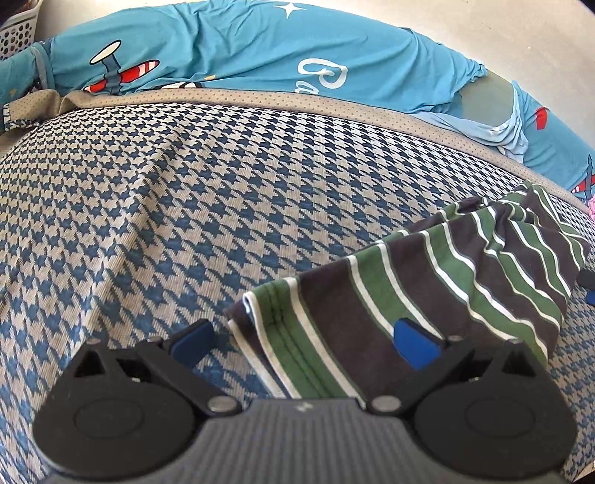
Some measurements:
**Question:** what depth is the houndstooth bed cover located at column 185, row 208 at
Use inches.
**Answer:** About 8.5 in

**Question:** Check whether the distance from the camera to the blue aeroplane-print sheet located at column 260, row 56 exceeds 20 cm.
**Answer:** Yes

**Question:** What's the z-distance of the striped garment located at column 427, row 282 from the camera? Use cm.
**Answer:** About 20.2 cm

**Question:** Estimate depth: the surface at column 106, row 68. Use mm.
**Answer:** About 314 mm

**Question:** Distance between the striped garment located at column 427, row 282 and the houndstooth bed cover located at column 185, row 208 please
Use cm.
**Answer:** About 20.6 cm

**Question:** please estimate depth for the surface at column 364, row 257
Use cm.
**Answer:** About 19.0 cm

